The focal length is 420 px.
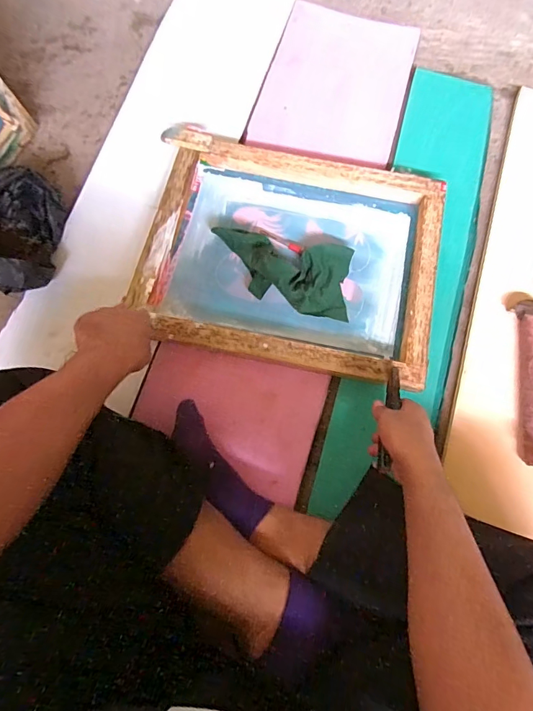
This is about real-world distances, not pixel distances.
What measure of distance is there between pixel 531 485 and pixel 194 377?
517 mm

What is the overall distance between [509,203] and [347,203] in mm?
293

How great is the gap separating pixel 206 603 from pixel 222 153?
0.661 metres

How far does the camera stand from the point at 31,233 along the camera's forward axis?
0.697 metres

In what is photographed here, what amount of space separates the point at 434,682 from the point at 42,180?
81.0 centimetres

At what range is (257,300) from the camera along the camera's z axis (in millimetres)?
689

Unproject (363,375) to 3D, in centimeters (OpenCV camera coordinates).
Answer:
(14.7, 2.8, 62.8)

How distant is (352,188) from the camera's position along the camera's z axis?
2.322 ft

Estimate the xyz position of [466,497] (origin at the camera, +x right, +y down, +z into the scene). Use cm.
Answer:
(29.7, 20.7, 62.5)

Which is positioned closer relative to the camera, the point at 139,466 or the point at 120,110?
the point at 139,466

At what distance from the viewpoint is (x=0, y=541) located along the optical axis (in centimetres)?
35.5

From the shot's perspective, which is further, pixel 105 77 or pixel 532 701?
pixel 105 77

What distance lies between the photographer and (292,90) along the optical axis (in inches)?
30.50

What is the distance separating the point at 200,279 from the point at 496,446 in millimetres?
526

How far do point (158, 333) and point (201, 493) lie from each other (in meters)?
0.239

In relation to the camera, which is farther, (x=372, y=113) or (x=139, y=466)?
(x=372, y=113)

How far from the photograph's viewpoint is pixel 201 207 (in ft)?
2.384

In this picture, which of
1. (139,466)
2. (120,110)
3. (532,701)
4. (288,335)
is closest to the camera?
(532,701)

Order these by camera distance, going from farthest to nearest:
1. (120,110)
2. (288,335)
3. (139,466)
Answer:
(120,110), (288,335), (139,466)

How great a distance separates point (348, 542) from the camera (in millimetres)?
537

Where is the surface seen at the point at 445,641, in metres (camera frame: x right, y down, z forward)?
(0.150, 0.236, 0.362)

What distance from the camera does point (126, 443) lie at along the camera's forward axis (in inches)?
21.50

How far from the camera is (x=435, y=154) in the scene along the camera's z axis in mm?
736
